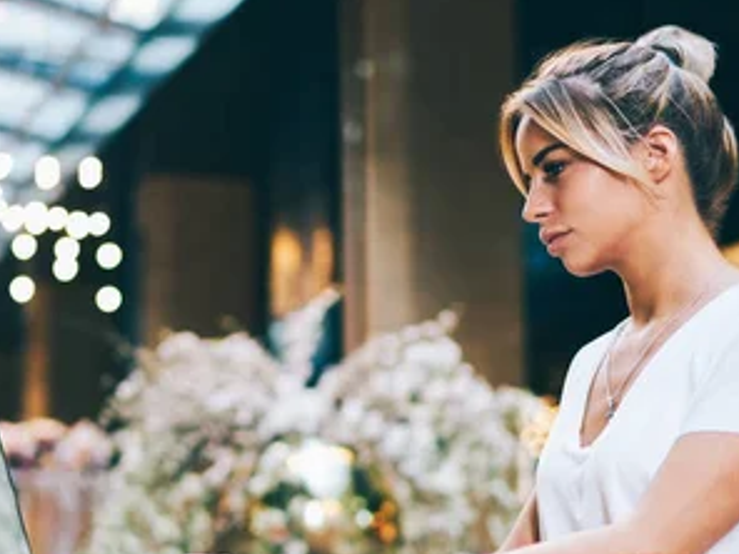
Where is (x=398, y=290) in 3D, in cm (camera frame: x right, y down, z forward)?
(19, 9, 1024)

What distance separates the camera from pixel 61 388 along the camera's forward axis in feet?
61.2

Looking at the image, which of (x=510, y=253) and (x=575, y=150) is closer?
(x=575, y=150)

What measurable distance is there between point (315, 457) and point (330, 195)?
4.96m

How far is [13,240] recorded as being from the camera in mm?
17434

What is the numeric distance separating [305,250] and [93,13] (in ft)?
8.34

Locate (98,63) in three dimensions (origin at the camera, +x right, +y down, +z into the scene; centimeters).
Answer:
(-226, -178, 1278)

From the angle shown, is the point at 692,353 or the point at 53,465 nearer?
the point at 692,353

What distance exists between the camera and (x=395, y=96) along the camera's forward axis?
1045cm

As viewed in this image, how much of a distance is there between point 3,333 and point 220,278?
8573 millimetres

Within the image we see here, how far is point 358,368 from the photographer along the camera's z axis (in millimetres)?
7866

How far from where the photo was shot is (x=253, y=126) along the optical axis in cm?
1394

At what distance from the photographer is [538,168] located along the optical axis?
1.62 metres

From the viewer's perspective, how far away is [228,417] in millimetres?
7418

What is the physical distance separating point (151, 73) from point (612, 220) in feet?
37.3

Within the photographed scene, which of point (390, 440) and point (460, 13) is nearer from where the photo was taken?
point (390, 440)

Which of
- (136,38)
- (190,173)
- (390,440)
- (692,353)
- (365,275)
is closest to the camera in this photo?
(692,353)

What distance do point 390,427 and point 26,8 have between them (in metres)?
5.98

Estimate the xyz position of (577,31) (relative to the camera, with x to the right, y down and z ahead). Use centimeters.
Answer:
(139, -164, 1047)

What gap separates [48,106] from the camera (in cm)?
1398

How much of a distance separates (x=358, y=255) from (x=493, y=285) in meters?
0.94

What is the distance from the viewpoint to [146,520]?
756 cm

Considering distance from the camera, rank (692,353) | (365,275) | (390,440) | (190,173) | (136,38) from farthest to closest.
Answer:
(190,173) → (136,38) → (365,275) → (390,440) → (692,353)
